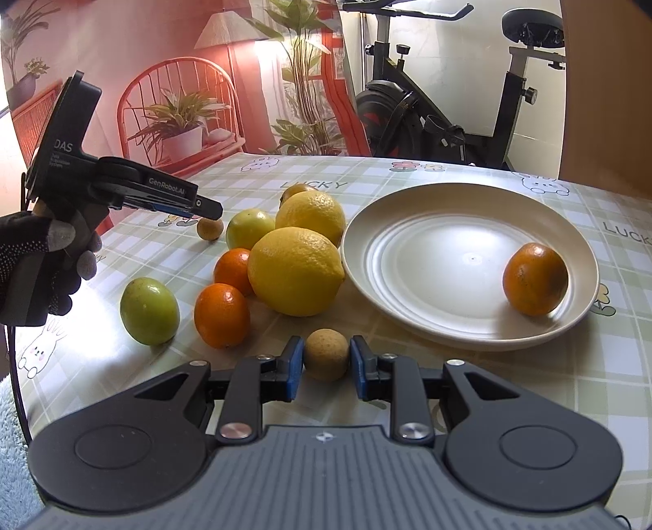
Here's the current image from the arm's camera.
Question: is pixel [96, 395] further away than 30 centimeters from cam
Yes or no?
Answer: No

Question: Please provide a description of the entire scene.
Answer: A table covered with a checked, cartoon-printed cloth holds lemons, green fruit, orange fruit and small brown fruit, alongside a round pale plate bearing a single orange fruit. A black gripper in the foreground grasps a small brown fruit, and a gloved hand at the left holds another black device. Behind the table are an exercise bike and a pinkish backdrop depicting a red chair, a lamp and potted plants.

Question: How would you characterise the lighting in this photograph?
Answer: The scene is brightly lit, with a noticeable glare on the left side of the tablecloth.

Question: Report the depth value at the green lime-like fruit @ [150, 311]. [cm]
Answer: 17.7

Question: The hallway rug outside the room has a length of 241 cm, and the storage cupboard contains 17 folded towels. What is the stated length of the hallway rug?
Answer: The stated length of the hallway rug is 241 cm.

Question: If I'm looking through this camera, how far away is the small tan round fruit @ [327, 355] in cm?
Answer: 12.4

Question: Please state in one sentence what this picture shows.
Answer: The picture shows a black gripper holding a small brown round fruit above a table with assorted fruit and a plate, while a gloved hand holds another black device at the left.

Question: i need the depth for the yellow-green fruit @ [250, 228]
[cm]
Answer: 23.9

